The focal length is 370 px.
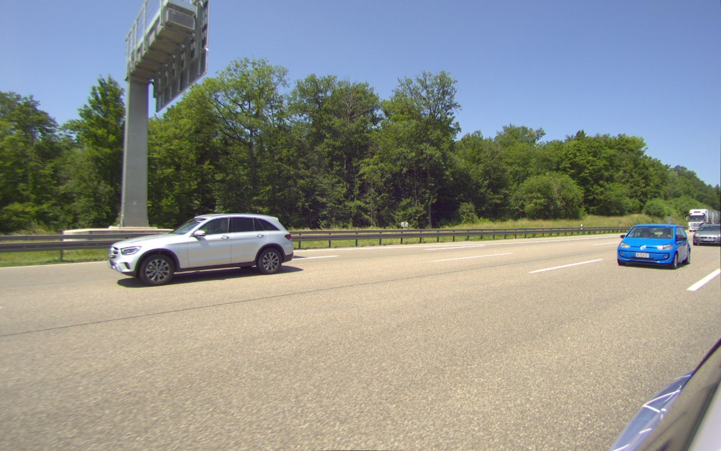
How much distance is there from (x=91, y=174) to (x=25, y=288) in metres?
40.7

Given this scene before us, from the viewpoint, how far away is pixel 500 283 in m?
8.95

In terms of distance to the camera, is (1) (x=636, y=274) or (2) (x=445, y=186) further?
(2) (x=445, y=186)

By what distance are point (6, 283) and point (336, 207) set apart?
50.6 metres

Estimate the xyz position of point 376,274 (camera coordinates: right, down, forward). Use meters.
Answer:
(0.59, 1.42, 10.27)

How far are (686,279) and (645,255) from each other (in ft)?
10.7

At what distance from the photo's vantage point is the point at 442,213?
63.1 m

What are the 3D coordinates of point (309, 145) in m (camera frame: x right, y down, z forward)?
(-7.00, -11.19, 57.26)

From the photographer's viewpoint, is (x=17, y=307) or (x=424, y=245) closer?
(x=17, y=307)

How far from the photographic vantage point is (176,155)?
5100 centimetres

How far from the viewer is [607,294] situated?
25.3ft

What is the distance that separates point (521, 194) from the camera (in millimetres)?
79402

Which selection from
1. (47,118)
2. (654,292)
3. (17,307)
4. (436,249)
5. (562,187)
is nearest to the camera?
(17,307)

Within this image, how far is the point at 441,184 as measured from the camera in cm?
5673

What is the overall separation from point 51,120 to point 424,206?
2147 inches

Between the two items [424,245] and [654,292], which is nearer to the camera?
[654,292]

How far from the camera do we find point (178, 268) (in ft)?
29.1

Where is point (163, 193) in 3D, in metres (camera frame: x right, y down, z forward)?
(-23.23, -3.24, 45.01)

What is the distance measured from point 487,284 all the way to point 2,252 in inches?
593

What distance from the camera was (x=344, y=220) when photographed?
53.3 metres

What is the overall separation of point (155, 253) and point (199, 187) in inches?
2107

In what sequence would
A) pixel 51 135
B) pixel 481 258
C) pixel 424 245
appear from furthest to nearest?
pixel 51 135
pixel 424 245
pixel 481 258

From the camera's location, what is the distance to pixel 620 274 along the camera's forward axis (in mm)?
10636
